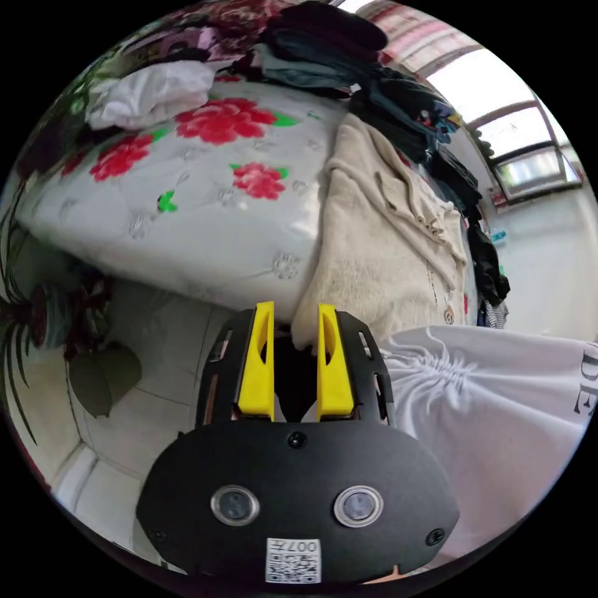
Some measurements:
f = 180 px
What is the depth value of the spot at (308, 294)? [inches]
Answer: 8.7 inches.
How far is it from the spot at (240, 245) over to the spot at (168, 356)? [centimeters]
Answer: 93.6 centimeters.
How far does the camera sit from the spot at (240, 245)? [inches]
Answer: 7.7 inches.
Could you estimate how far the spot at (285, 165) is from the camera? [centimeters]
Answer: 23.5 centimeters.
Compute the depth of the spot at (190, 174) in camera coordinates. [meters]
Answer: 0.174 meters.
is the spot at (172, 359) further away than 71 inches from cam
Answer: Nope.
